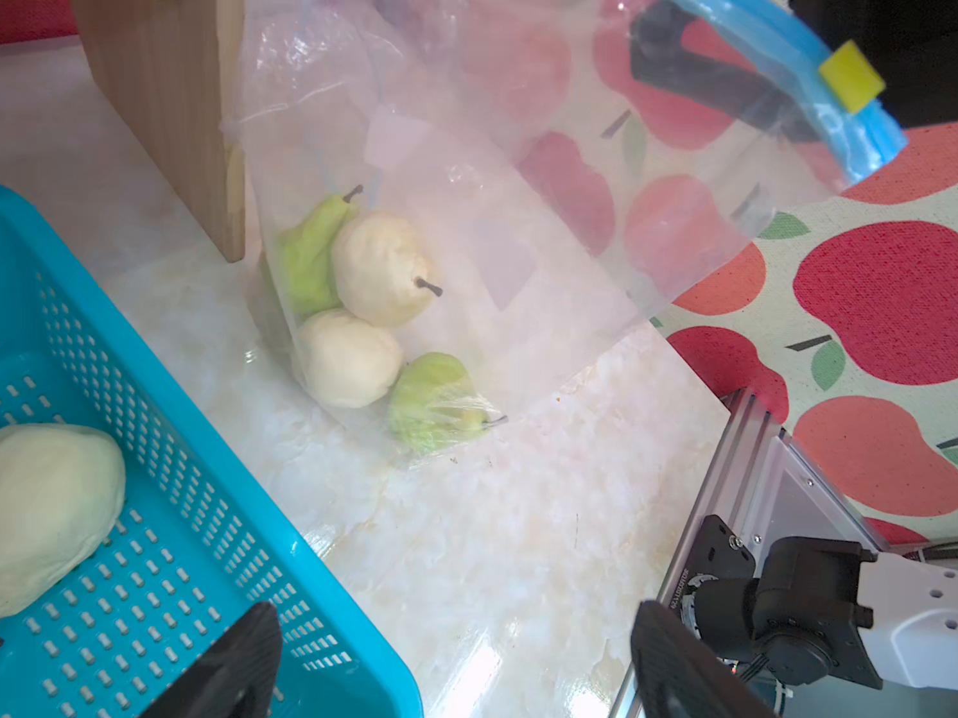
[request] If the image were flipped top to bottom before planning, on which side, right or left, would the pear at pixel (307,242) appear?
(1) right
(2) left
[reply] (2) left
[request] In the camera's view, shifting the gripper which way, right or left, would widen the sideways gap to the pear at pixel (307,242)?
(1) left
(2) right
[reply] (2) right
